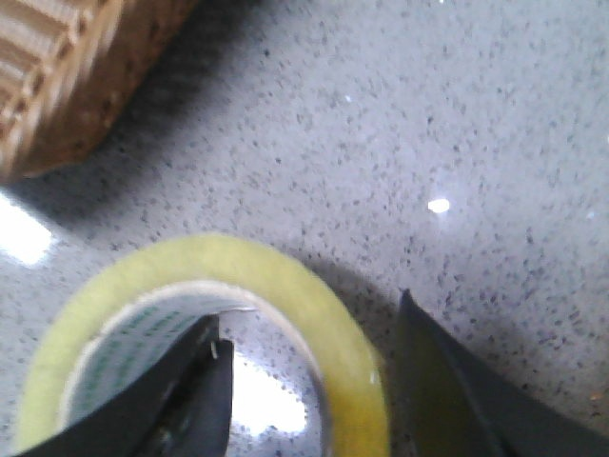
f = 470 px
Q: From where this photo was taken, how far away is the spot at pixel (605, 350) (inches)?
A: roughly 6.2 inches
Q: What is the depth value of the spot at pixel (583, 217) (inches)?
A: roughly 6.7 inches
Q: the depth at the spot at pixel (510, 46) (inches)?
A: roughly 7.7 inches
